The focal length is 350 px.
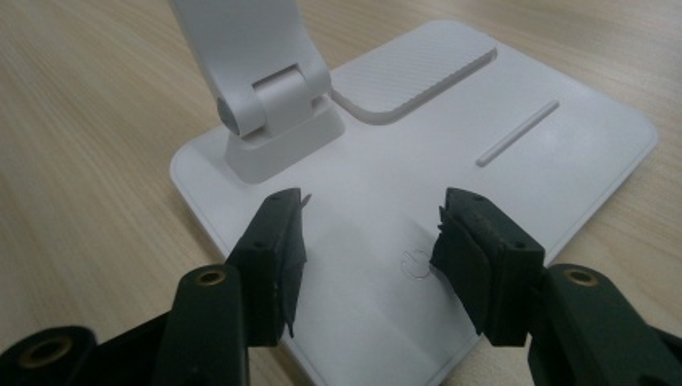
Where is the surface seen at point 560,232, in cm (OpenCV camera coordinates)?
(7.3, 1.3, 11.5)

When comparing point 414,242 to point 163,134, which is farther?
point 163,134

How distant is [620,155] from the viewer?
135 millimetres

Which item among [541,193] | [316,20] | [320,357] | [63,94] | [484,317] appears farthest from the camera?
[316,20]

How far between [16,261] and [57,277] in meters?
0.020

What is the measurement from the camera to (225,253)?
0.349ft

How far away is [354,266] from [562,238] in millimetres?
69

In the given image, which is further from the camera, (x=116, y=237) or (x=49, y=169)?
(x=49, y=169)

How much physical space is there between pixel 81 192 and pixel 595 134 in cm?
21.6

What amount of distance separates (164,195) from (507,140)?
0.465ft

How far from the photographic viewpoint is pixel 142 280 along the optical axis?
12.3cm

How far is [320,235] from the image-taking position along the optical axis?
115 millimetres

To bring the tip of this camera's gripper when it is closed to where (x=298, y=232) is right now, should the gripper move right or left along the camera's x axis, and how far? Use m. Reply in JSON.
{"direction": "left", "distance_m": 0.019}

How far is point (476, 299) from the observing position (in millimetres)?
74

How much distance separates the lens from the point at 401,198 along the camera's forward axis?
0.123m

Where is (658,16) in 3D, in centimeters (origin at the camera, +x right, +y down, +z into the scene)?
(20.8, -11.5, 22.8)

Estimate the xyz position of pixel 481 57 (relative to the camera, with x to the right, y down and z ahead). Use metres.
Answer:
(0.067, -0.065, 0.165)

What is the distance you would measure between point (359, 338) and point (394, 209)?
0.145 feet

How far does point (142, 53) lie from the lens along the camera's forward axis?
0.217 m

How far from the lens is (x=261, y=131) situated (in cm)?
12.3

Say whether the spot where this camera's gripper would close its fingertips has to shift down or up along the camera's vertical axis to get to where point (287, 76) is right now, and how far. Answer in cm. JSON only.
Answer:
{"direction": "up", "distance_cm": 4.6}

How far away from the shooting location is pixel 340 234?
115 mm

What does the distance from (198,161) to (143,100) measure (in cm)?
8.3

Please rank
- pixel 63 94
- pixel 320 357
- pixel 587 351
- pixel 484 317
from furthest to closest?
pixel 63 94
pixel 320 357
pixel 484 317
pixel 587 351

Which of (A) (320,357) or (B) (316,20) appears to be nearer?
(A) (320,357)

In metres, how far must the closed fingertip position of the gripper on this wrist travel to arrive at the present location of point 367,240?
0.009

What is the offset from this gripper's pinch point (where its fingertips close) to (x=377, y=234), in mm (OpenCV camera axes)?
(3, 7, 3)
